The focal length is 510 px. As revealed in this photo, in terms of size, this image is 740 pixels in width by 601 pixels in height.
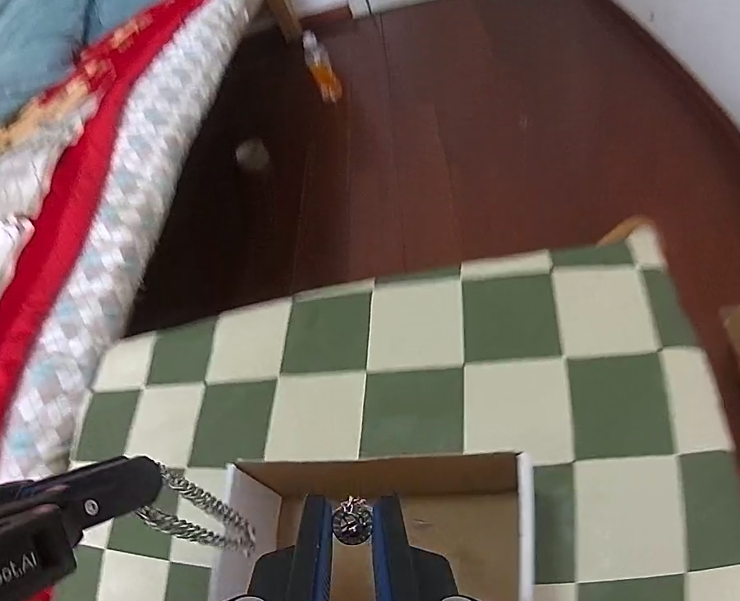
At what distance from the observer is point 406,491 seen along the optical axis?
30.0 centimetres

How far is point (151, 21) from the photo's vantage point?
119.3 cm

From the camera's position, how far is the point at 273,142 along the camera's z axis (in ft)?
4.669

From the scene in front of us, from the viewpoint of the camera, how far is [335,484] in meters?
0.296

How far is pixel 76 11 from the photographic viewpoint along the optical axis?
1.333m

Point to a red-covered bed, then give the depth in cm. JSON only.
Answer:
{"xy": [26, 168], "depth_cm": 76.8}

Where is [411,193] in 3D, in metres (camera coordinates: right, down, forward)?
(0.094, -0.242, 1.119)

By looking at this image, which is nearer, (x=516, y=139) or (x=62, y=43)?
(x=516, y=139)

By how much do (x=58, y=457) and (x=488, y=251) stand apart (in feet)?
2.638

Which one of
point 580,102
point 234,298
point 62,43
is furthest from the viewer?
point 62,43

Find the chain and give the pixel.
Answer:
[199,521]

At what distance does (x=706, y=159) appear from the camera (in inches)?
37.95

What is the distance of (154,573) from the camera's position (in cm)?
32.1

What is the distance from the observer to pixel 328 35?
1838 mm

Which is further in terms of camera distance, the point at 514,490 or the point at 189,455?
the point at 189,455

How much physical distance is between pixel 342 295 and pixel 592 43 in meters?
1.433

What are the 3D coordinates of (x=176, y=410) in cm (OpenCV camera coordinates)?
(-16.6, 9.2, 40.6)

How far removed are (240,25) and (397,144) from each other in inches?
20.48

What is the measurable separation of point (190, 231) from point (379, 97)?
66.2 centimetres
